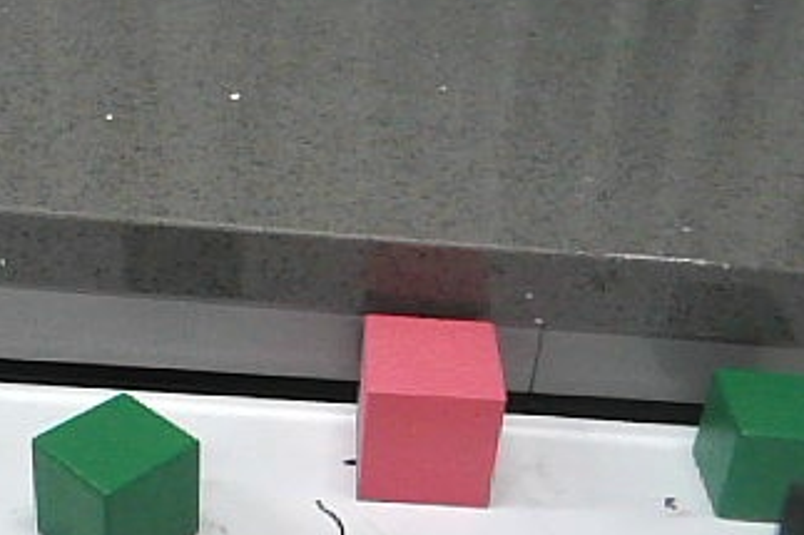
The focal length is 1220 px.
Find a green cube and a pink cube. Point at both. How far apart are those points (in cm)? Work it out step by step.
Green cube: at (115, 469), depth ≈ 46.8 cm
Pink cube: at (431, 416), depth ≈ 51.1 cm
Gap in the image plane ≈ 12.5 cm
Depth gap = 51.1 - 46.8 = 4.3 cm
Straight-line distance = √(gap in the image plane² + depth gap²) = √(12.5² + 4.3²) = 13.2 cm
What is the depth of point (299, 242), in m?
0.550
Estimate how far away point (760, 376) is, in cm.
55.8
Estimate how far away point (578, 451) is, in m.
0.578
